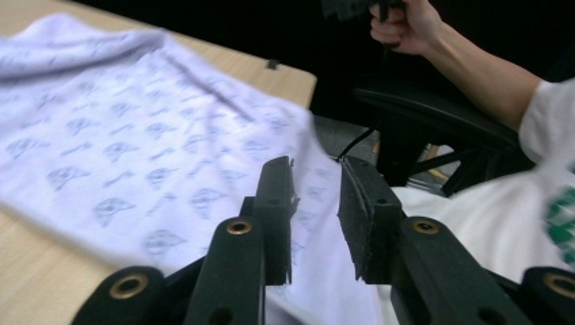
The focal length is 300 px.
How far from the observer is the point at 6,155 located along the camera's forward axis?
10.72 inches

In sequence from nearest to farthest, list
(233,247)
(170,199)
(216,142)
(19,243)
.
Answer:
(233,247) → (19,243) → (170,199) → (216,142)

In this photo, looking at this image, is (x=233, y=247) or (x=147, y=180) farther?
(x=147, y=180)

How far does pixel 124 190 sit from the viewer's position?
276 millimetres

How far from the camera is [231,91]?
44.9cm

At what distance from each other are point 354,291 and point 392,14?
0.352 m

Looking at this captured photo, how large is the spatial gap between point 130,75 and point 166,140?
15.3cm

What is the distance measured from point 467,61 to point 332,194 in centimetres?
30.4

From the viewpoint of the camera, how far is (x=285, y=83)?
20.67 inches

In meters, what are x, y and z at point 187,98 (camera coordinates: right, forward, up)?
(-0.141, 0.416, 0.092)

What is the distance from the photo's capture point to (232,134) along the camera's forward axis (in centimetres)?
37.9

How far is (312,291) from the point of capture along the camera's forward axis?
0.828ft

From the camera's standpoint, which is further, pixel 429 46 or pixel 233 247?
pixel 429 46

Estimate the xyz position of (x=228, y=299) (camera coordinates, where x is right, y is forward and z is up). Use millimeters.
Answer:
(-10, 50, -23)

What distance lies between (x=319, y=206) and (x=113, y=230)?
0.663 feet

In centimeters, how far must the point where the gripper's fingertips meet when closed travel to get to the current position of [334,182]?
26.6

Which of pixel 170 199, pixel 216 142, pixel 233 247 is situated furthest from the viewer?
pixel 216 142

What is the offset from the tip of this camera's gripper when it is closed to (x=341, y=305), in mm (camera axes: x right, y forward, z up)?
(36, 135, -114)

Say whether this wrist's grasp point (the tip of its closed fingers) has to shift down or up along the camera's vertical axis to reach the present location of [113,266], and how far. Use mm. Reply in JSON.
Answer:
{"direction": "down", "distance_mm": 72}

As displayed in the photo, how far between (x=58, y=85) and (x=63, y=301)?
0.953 ft

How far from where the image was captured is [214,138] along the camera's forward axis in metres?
0.365

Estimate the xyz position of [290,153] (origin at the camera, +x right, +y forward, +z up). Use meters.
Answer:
(0.004, 0.378, 0.012)

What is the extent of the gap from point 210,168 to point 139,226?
9.8cm

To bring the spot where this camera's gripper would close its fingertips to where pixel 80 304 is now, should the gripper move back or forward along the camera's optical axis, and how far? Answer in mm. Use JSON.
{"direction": "forward", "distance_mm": 85}

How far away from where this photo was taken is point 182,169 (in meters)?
0.313

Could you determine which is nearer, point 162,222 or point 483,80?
point 162,222

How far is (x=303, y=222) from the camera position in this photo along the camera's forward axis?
12.20 inches
